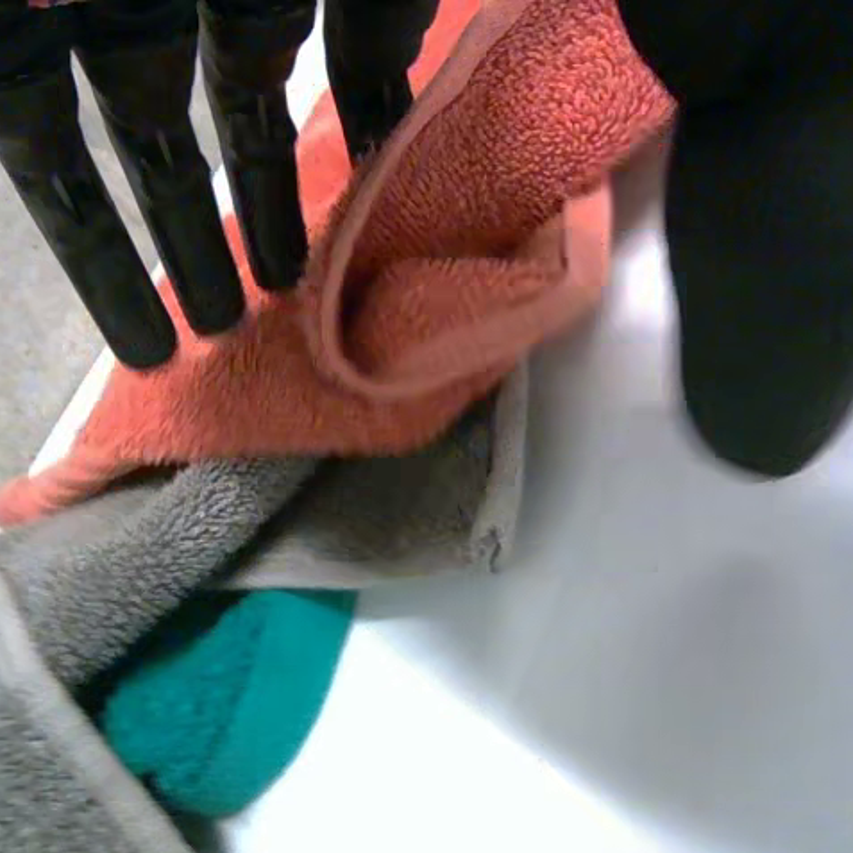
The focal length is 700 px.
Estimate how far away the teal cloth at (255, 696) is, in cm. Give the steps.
Physical size ~ 4.3 cm
Edge pixels: (180, 609), (299, 747)
Size in pixels = sqrt((299 - 180)**2 + (747 - 609)**2) = 182 px
Distance from the camera = focal length * physical size / size in pixels = 700 * 4.3 / 182 = 16.5 cm
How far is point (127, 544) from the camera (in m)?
0.166
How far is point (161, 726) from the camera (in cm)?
14.9
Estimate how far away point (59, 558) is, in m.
0.169
